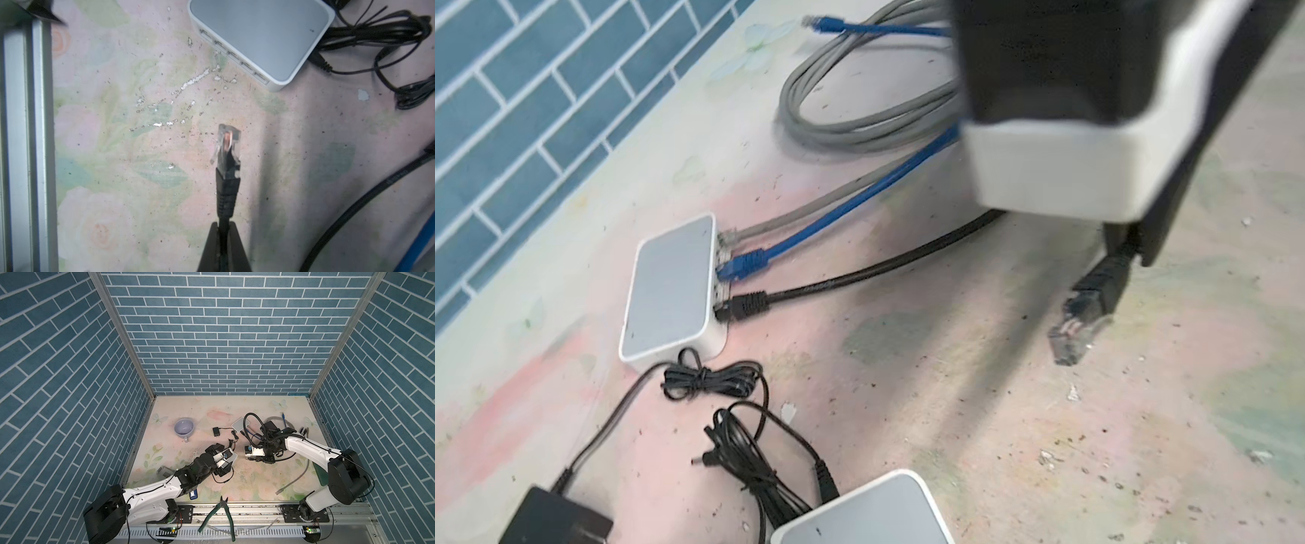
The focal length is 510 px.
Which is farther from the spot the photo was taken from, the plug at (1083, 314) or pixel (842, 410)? pixel (842, 410)
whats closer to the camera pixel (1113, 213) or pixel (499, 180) pixel (1113, 213)
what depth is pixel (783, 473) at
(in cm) about 24.7 cm
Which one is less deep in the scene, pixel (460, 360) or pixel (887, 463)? pixel (887, 463)
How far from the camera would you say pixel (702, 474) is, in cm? about 26.0 cm
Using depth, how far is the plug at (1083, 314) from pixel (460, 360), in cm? about 49.5 cm
